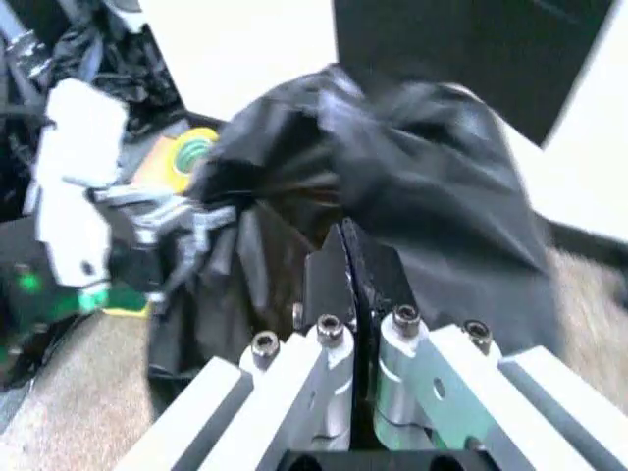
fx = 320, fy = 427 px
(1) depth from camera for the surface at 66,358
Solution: 61.3 cm
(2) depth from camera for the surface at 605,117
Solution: 40.5 cm
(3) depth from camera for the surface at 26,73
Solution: 86.9 cm
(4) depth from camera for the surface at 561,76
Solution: 34.4 cm
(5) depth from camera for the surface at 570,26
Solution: 31.5 cm
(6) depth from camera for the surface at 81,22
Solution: 94.6 cm
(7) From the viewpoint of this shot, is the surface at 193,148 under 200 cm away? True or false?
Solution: True
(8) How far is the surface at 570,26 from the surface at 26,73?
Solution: 119.8 cm
